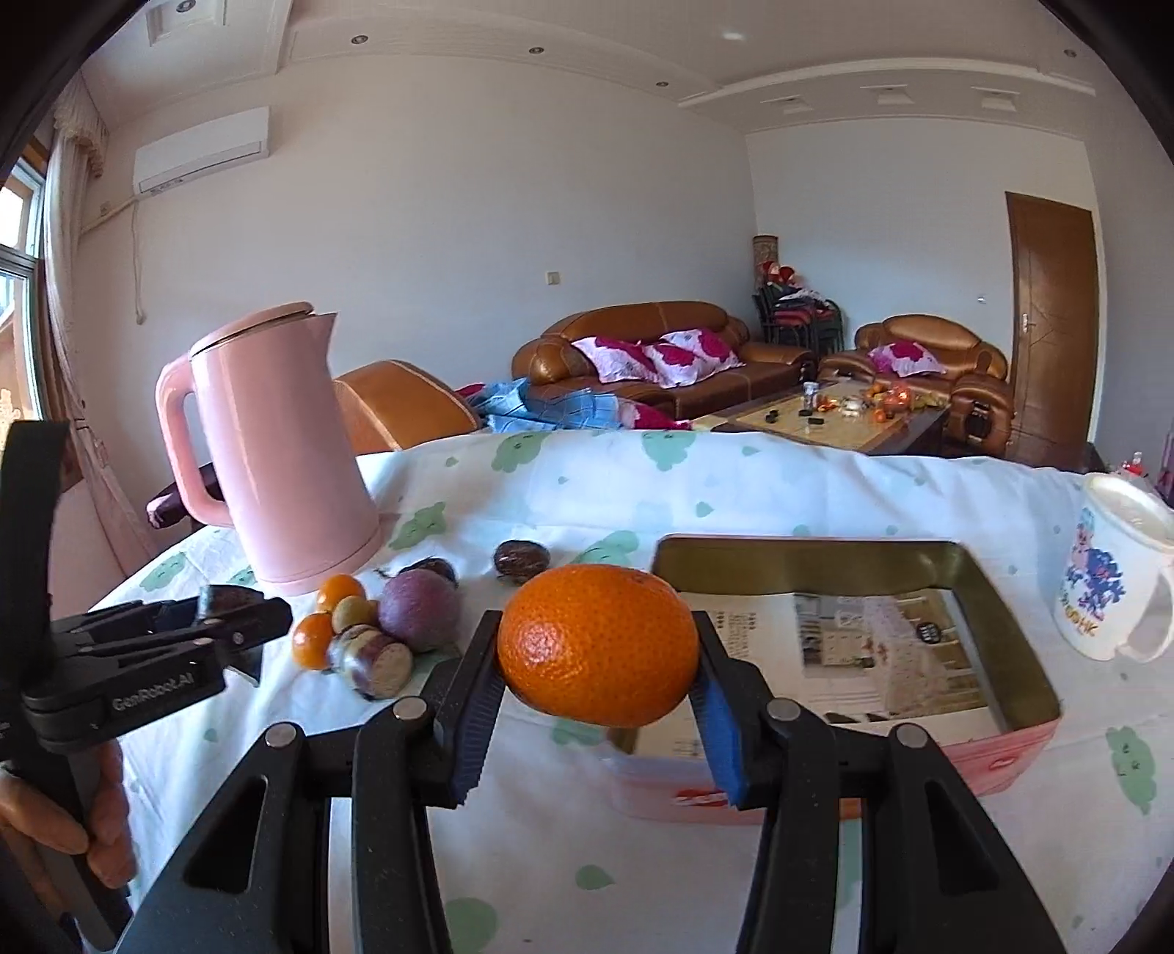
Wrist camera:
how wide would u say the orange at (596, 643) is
Roughly 4.4 centimeters

